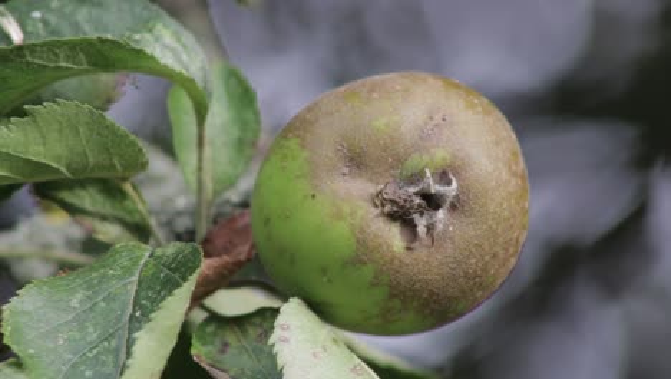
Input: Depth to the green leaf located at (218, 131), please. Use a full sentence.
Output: Measured from the camera, the green leaf located at (218, 131) is 43.4 cm away.
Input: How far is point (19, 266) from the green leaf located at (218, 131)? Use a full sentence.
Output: In the real scene, point (19, 266) and the green leaf located at (218, 131) are separated by 7.1 cm, point to point.
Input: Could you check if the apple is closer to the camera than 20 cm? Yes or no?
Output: No
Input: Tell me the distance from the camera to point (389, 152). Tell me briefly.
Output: The camera depth at point (389, 152) is 36.2 cm.
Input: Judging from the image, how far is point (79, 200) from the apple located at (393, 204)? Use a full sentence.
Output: As the crow flies, point (79, 200) to the apple located at (393, 204) is 9.3 cm.
